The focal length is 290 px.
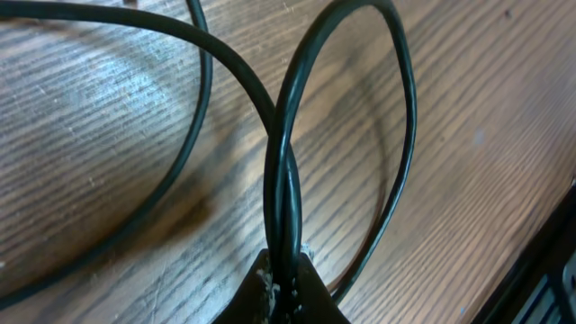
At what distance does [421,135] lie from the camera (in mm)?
178

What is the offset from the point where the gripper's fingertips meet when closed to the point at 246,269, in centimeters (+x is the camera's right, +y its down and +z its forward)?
(-1.9, 1.5, 3.8)

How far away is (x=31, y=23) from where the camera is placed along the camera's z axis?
0.10m

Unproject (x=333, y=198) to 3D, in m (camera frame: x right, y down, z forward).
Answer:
(0.023, 0.019, 0.153)

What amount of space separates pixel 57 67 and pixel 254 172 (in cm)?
8.2

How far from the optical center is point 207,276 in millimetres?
126

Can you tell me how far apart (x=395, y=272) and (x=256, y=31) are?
0.503 feet

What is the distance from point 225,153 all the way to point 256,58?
0.148 ft

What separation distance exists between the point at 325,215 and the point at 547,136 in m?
0.22

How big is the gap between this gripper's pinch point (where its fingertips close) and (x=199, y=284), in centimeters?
5.1

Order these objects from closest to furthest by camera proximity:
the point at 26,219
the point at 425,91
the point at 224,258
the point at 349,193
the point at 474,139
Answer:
the point at 26,219 < the point at 224,258 < the point at 349,193 < the point at 425,91 < the point at 474,139

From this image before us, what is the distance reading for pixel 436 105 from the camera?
18.3 centimetres

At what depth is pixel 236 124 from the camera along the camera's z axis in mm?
129

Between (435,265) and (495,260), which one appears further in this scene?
(495,260)

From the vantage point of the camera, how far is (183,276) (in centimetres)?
12.2

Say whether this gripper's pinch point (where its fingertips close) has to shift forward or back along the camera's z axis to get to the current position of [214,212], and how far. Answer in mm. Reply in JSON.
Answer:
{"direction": "forward", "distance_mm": 31}

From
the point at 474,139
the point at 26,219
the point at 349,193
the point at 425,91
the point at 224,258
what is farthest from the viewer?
the point at 474,139

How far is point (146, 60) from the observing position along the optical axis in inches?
4.43

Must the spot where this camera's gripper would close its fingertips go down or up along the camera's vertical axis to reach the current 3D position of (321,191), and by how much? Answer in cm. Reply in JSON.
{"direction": "up", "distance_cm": 1.9}

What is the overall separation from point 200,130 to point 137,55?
0.04 meters

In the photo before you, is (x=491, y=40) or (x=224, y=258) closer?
(x=224, y=258)

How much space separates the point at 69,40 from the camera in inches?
4.01

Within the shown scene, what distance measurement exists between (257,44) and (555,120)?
0.27 metres

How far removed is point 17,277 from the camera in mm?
98

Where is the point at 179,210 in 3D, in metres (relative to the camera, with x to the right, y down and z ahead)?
(-0.045, 0.020, 0.120)

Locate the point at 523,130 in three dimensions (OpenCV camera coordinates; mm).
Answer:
(183, -25, 226)

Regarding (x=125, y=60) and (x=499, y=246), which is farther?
(x=499, y=246)
